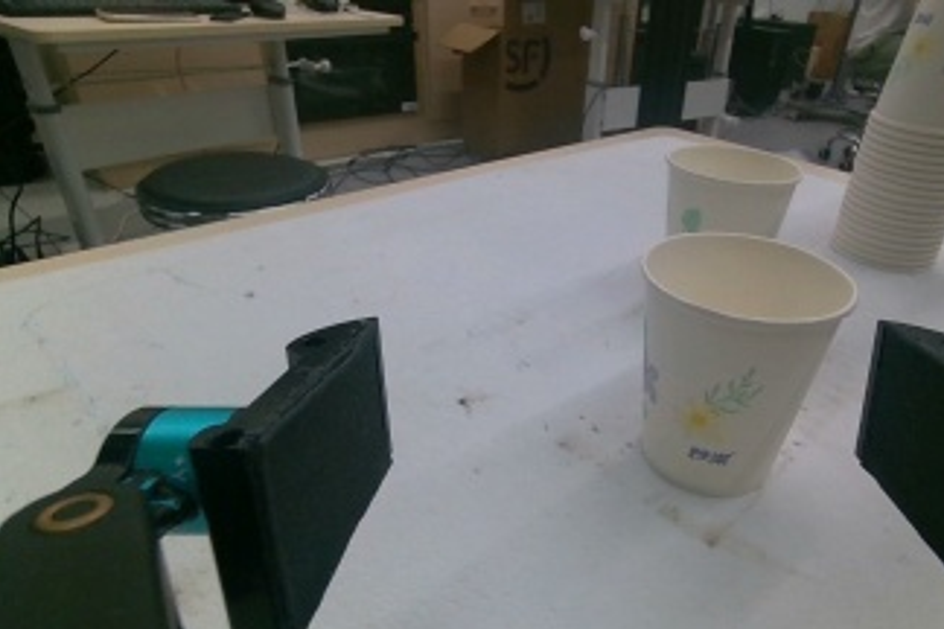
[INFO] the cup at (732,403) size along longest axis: 9.7cm
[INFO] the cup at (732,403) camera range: 21.2cm
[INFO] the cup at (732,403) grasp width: 5.7cm
